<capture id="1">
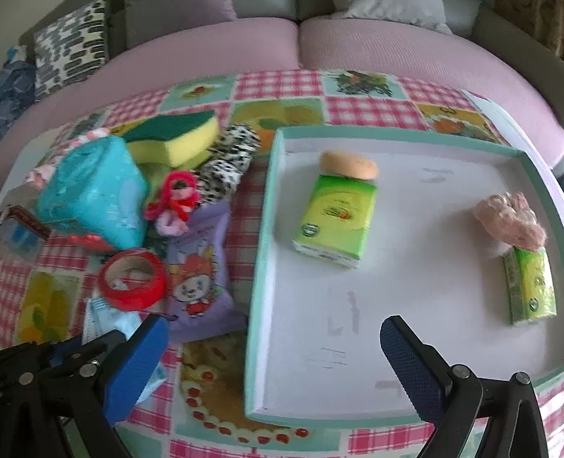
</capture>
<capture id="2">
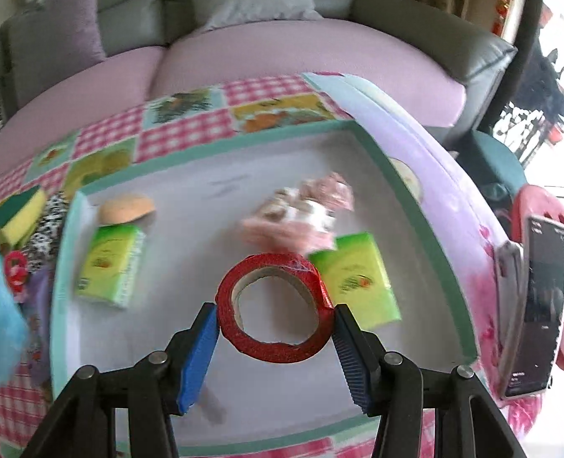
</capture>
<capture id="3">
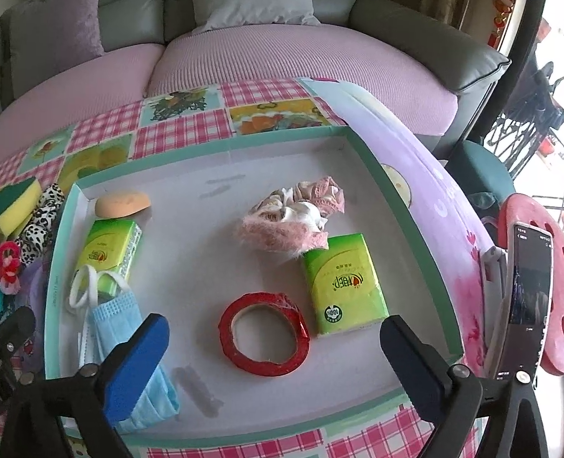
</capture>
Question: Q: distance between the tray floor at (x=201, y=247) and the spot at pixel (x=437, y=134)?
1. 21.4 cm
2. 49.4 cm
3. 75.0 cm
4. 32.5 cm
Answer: 3. 75.0 cm

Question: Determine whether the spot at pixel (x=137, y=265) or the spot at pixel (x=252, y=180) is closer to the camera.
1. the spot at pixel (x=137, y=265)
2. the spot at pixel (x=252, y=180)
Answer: 1. the spot at pixel (x=137, y=265)

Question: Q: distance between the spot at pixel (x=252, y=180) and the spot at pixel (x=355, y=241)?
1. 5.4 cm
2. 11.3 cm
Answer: 2. 11.3 cm

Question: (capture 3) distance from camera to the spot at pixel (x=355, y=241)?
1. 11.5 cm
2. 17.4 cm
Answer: 2. 17.4 cm

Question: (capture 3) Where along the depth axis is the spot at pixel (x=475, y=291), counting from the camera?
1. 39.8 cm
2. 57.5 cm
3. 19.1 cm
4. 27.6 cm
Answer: 3. 19.1 cm

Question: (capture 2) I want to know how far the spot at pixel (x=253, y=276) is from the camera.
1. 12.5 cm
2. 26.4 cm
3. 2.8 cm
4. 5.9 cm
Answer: 1. 12.5 cm

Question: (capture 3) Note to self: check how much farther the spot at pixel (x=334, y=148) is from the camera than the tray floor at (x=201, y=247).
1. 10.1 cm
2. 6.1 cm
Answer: 2. 6.1 cm

